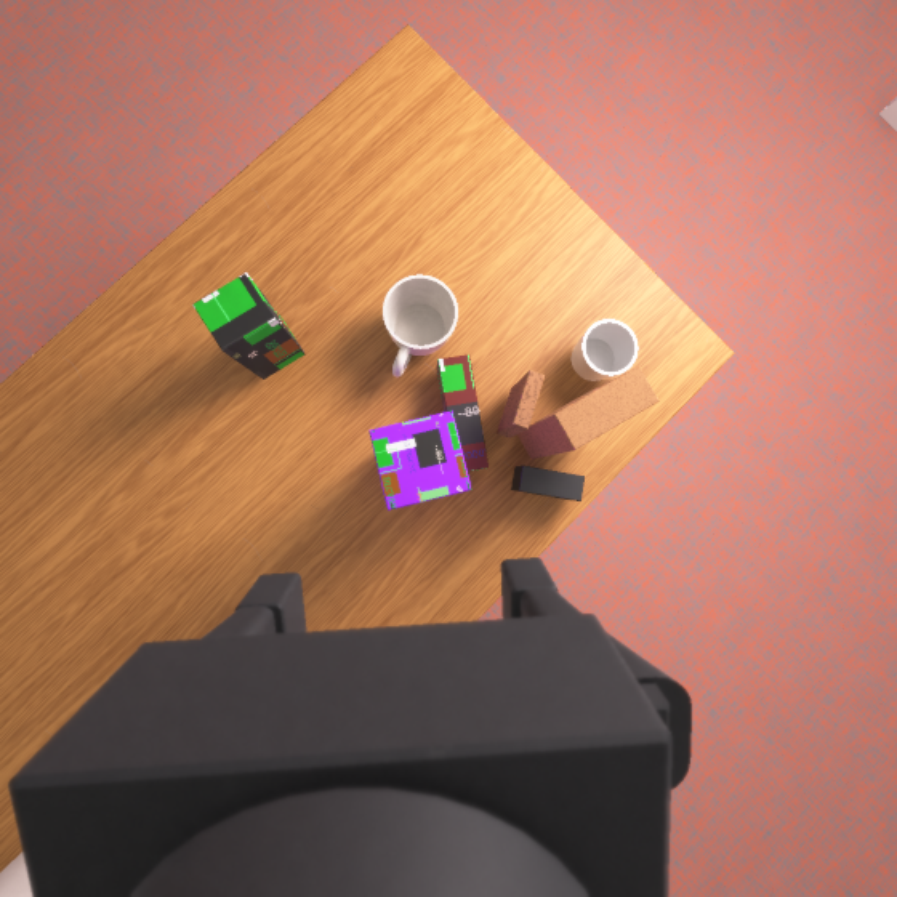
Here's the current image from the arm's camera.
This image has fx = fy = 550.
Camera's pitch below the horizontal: 85°
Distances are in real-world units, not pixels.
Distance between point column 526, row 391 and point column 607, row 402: 8.3 cm
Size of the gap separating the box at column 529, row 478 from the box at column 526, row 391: 3.1 cm
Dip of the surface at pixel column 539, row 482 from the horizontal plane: 1°
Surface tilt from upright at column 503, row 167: 90°
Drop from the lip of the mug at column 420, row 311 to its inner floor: 5.6 cm
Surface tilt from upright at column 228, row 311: 90°
